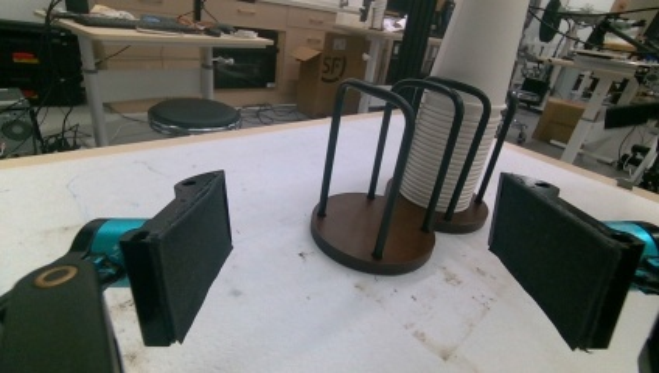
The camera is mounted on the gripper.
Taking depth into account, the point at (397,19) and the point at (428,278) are 251 cm apart.
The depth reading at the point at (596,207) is 43 cm.
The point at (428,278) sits 26 cm from the camera.
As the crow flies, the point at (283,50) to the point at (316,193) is 276 cm.
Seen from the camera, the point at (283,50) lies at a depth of 284 cm.
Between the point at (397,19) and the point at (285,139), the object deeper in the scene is the point at (397,19).
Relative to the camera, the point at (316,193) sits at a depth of 36 cm.
